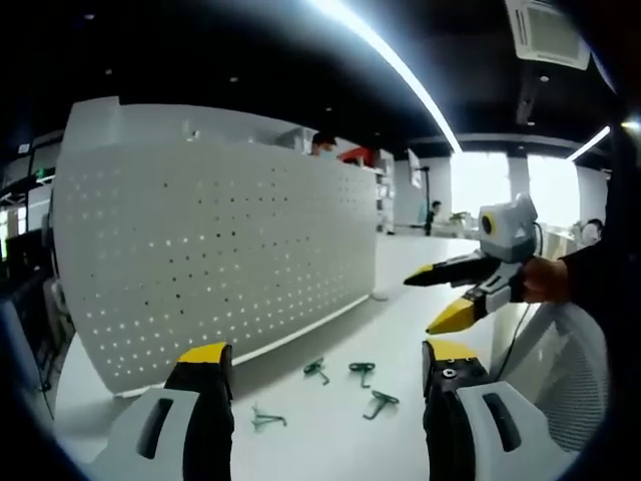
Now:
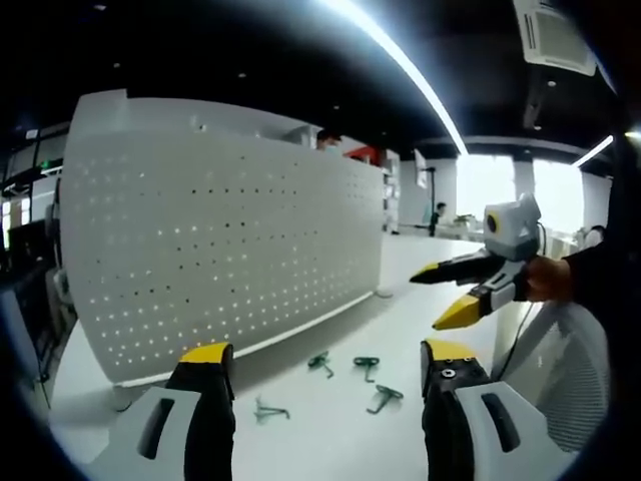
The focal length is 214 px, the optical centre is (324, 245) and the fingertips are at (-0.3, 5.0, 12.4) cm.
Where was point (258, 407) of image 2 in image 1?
[255, 415]
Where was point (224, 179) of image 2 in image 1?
[216, 189]
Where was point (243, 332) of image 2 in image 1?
[239, 340]
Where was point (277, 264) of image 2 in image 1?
[270, 272]
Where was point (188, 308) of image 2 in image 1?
[183, 319]
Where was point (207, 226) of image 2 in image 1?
[199, 237]
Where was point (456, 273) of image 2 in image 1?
[451, 274]
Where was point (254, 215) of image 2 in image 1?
[246, 224]
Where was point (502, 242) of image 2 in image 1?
[497, 243]
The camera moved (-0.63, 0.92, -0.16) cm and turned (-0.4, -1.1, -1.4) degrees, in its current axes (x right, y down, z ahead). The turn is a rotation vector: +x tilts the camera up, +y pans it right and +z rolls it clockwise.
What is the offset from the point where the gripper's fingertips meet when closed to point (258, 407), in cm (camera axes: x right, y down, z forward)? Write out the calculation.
Same point in image 1: (255, 415)
Lens distortion: too large to triangulate
Estimated depth ≈ 21.8 cm
Right of the camera ≈ -9.0 cm
Down from the camera ≈ 22.0 cm
Offset = (right, down, depth) - fingertips = (-9.0, 22.0, 21.8) - (-0.3, 5.0, 12.4) = (-8.7, 17.0, 9.4) cm
Between the fingers? no
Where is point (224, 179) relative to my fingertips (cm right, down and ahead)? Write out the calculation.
Same point in image 1: (216, 189)
Lens distortion: too large to triangulate
Estimated depth ≈ 27.9 cm
Right of the camera ≈ -14.7 cm
Down from the camera ≈ -9.6 cm
Offset = (right, down, depth) - fingertips = (-14.7, -9.6, 27.9) - (-0.3, 5.0, 12.4) = (-14.4, -14.6, 15.5) cm
Between the fingers? no
